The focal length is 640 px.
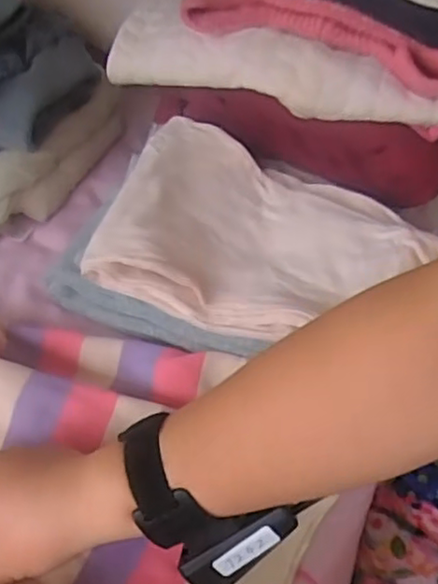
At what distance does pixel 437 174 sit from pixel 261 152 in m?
0.147

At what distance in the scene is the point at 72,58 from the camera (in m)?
0.565

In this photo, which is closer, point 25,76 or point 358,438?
point 358,438

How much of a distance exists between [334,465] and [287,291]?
0.647 feet

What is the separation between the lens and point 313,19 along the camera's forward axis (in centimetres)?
52.1

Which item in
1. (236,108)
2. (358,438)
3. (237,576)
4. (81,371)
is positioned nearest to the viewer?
(358,438)

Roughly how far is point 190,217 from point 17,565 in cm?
27.6

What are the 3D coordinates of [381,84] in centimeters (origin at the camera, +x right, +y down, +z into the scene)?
(11.4, -14.7, 50.5)

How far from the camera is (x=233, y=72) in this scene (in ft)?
1.702

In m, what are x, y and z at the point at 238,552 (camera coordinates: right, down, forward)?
(0.010, 0.141, 0.336)

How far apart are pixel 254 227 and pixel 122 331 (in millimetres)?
130

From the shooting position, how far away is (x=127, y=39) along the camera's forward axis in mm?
545

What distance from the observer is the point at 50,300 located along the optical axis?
0.513 meters

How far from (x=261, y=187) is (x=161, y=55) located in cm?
13.1

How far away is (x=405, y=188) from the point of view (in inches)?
21.34

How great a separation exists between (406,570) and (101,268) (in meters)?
0.402

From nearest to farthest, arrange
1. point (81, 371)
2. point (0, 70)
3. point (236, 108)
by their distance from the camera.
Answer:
1. point (81, 371)
2. point (0, 70)
3. point (236, 108)

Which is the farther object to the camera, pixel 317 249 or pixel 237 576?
pixel 317 249

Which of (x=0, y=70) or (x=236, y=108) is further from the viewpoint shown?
(x=236, y=108)

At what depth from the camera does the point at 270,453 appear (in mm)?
293

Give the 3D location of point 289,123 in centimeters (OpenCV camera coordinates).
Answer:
(5.5, -13.5, 56.0)

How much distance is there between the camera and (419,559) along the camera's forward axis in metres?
0.582

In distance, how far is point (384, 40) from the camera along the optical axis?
20.50 inches
